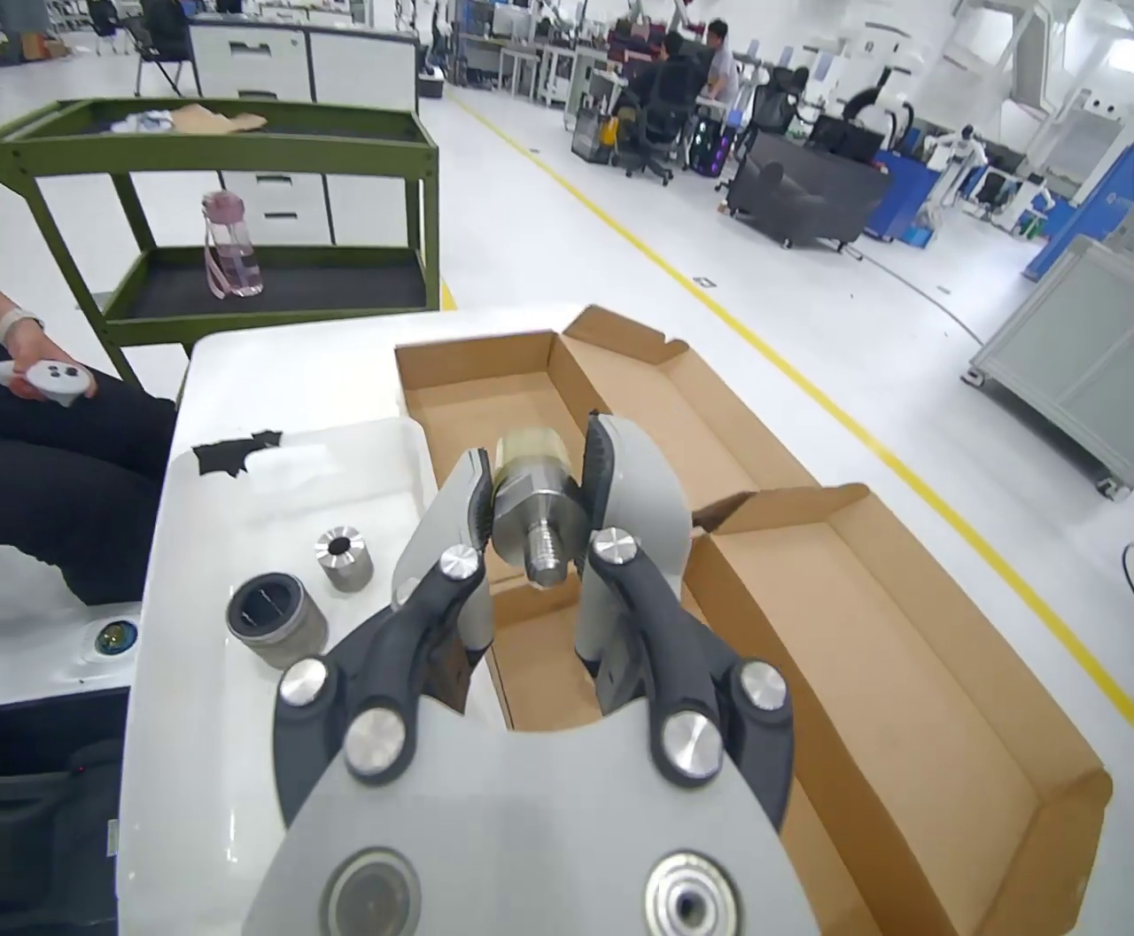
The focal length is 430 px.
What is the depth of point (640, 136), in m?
3.68
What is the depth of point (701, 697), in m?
0.06
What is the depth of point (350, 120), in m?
0.88
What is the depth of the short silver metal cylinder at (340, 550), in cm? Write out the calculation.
Actual span ≈ 6.1 cm
Edge pixels: (329, 529), (360, 590)
Span in the image = sqrt((360 - 329)^2 + (590 - 529)^2) = 68 px
Depth = focal length * actual span / span in the image = 430 * 6.1 / 68 = 38.6 cm
